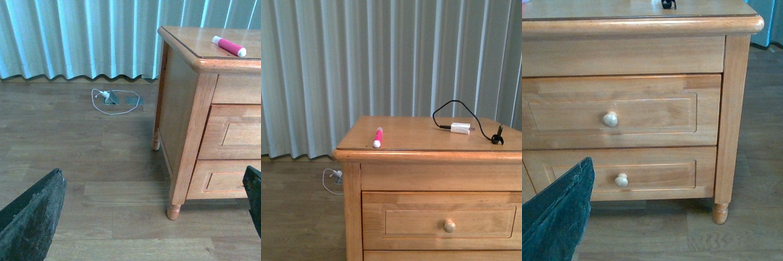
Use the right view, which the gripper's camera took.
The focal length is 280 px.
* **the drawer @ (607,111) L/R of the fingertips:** Left.
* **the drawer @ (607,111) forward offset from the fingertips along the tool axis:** 12.8 inches.
